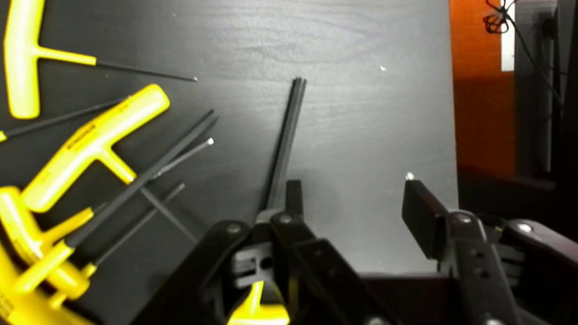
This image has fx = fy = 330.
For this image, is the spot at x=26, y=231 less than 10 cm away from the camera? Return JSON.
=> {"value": false}
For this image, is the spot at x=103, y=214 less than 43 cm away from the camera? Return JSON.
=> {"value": true}
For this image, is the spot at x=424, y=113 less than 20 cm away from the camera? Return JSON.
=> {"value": false}
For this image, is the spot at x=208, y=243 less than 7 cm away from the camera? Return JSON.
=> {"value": false}
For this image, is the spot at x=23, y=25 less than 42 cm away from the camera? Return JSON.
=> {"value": true}
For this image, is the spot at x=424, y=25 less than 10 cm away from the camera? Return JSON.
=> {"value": false}
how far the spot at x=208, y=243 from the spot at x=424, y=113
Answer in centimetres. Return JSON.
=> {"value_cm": 21.8}
